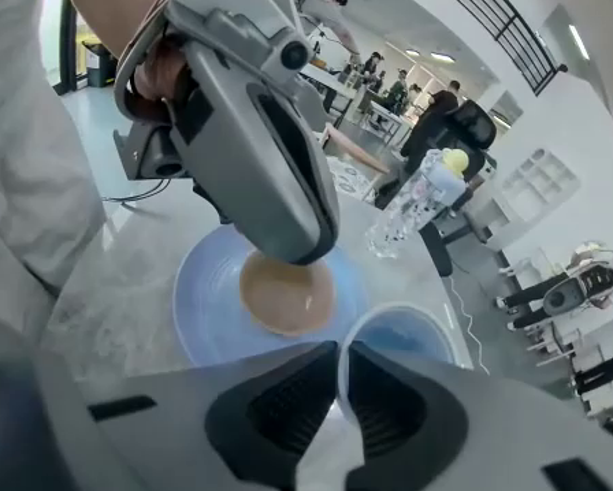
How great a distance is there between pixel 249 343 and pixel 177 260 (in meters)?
0.15

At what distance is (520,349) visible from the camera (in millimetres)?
1499

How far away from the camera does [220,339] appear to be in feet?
0.75

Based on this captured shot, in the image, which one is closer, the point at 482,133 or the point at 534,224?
the point at 482,133

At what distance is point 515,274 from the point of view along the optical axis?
2285 mm

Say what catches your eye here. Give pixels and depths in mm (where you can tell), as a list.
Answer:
- plate [207,292]: 250 mm
- small bowl [285,297]
- cup [397,342]

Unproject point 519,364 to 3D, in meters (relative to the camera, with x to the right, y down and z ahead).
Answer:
(2.268, 1.384, 1.351)

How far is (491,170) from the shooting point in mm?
2856

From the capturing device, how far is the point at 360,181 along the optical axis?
1.25 metres

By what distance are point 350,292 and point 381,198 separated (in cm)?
89.4

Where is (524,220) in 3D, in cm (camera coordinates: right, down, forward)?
(356.4, -39.6, 223.5)

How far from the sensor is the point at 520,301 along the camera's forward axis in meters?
1.66

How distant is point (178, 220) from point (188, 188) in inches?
3.03

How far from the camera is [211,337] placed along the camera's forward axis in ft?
0.73

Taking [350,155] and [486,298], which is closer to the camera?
[350,155]

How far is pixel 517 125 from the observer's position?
2419 millimetres

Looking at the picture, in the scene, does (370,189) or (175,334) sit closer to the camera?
(175,334)

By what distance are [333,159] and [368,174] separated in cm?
26.6
